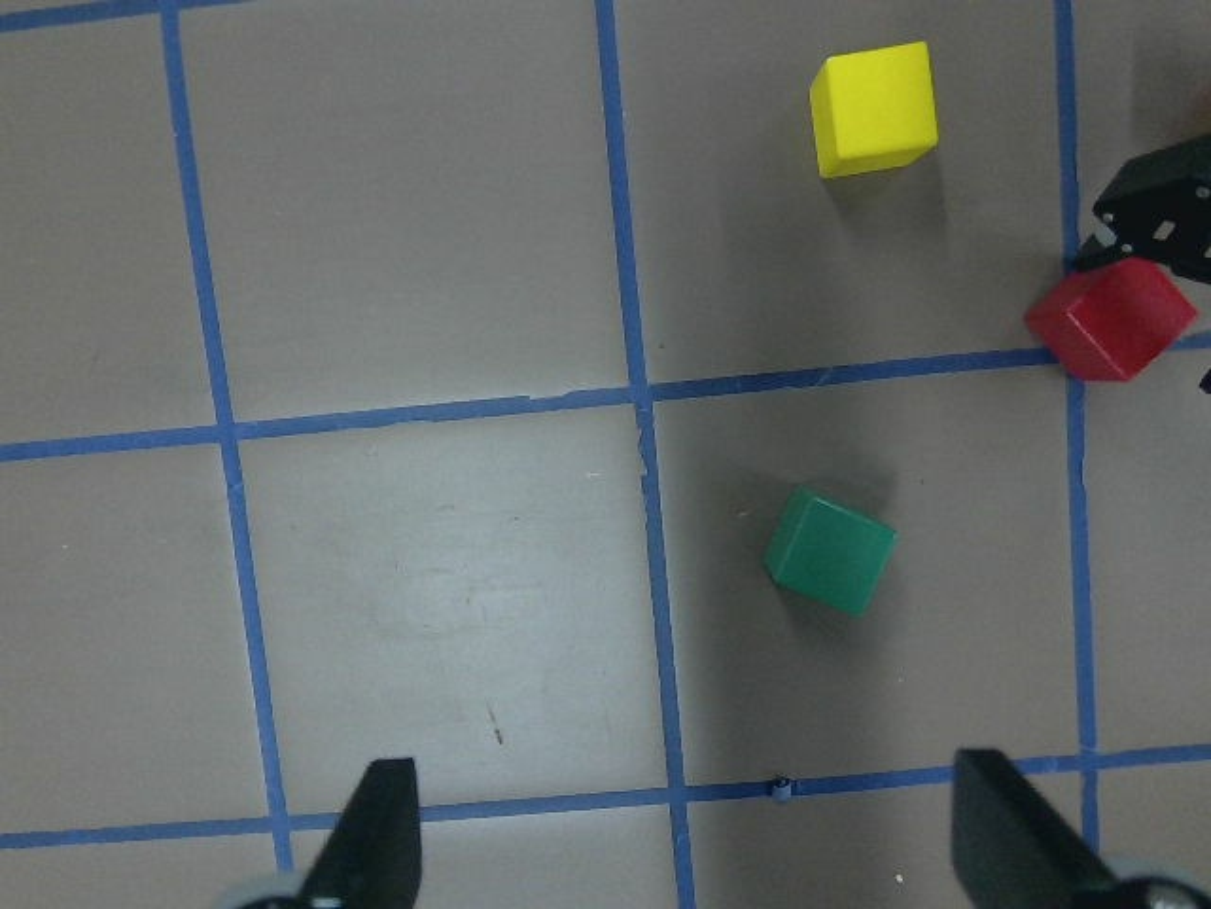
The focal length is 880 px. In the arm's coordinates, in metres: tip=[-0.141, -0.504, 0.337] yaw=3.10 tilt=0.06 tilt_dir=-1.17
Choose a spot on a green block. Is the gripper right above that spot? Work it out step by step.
Green block: pixel (829, 550)
Where the gripper would land: (652, 521)
Gap right in the picture ≈ 0.090 m
Gap up in the picture ≈ -0.009 m
Picture right, in the arm's axes = (cos(yaw), sin(yaw)) = (cos(3.10), sin(3.10)) = (-0.999, 0.042)
Picture up, in the arm's axes = (-sin(yaw), cos(yaw)) = (-0.042, -0.999)
Move = gap right × picture right + gap up × picture up = 0.090 × (-0.999, 0.042) + (-0.009) × (-0.042, -0.999) = (-0.090, 0.013) m
Goal = tip + move = (-0.141, -0.504) + (-0.090, 0.013) = (-0.231, -0.491) m
Distance to move = √((-0.090)² + 0.013²) = 0.091 m
Lined up (within 0.02 m)? 0.091 ≥ 0.02, so no
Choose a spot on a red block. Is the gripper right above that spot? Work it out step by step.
Red block: pixel (1107, 320)
Where the gripper would land: (652, 521)
Gap right in the picture ≈ 0.227 m
Gap up in the picture ≈ 0.105 m
Picture right, in the arm's axes = (cos(yaw), sin(yaw)) = (cos(3.10), sin(3.10)) = (-0.999, 0.042)
Picture up, in the arm's axes = (-sin(yaw), cos(yaw)) = (-0.042, -0.999)
Move = gap right × picture right + gap up × picture up = 0.227 × (-0.999, 0.042) + 0.105 × (-0.042, -0.999) = (-0.231, -0.095) m
Goal = tip + move = (-0.141, -0.504) + (-0.231, -0.095) = (-0.372, -0.599) m
Distance to move = √((-0.231)² + (-0.095)²) = 0.250 m
Lined up (within 0.02 m)? 0.250 ≥ 0.02, so no
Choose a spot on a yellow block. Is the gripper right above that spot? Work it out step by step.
Yellow block: pixel (873, 95)
Where the gripper would land: (652, 521)
Gap right in the picture ≈ 0.110 m
Gap up in the picture ≈ 0.215 m
Picture right, in the arm's axes = (cos(yaw), sin(yaw)) = (cos(3.10), sin(3.10)) = (-0.999, 0.042)
Picture up, in the arm's axes = (-sin(yaw), cos(yaw)) = (-0.042, -0.999)
Move = gap right × picture right + gap up × picture up = 0.110 × (-0.999, 0.042) + 0.215 × (-0.042, -0.999) = (-0.119, -0.210) m
Goal = tip + move = (-0.141, -0.504) + (-0.119, -0.210) = (-0.260, -0.714) m
Distance to move = √((-0.119)² + (-0.210)²) = 0.241 m
Lined up (within 0.02 m)? 0.241 ≥ 0.02, so no
